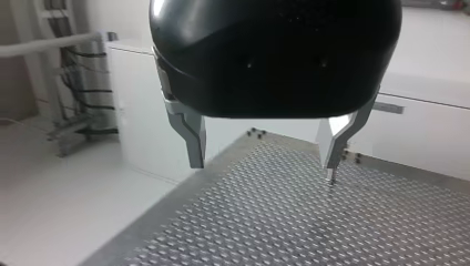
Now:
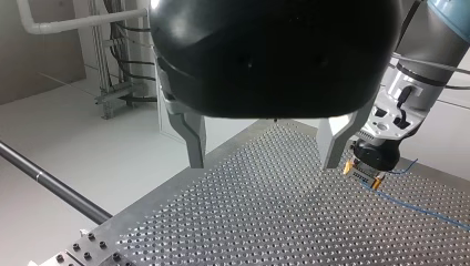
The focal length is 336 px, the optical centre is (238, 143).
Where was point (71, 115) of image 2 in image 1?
[21, 156]
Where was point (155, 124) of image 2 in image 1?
[120, 158]
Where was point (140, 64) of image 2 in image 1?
[97, 93]
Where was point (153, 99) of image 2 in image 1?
[114, 130]
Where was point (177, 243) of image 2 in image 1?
out of view
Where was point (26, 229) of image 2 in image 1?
out of view
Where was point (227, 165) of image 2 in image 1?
[208, 198]
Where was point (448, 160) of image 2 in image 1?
[453, 166]
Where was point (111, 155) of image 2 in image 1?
[68, 198]
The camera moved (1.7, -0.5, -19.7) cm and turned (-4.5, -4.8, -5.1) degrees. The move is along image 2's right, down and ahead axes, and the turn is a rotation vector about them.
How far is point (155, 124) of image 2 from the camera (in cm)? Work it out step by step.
Match in image 1: (120, 158)
Lens distortion: small
Corrected for the turn = (120, 158) rotated by (4.5, 4.8, 5.1) degrees = (151, 123)
Disparity in x = 151 - 155 = -4 px, too small to triangulate
Estimated depth ≈ 238.0 cm
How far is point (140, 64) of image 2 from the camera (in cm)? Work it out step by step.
Match in image 1: (97, 93)
Lens distortion: small
Corrected for the turn = (97, 93) rotated by (4.5, 4.8, 5.1) degrees = (133, 57)
Disparity in x = 133 - 140 = -7 px, too small to triangulate
Estimated depth ≈ 238.7 cm
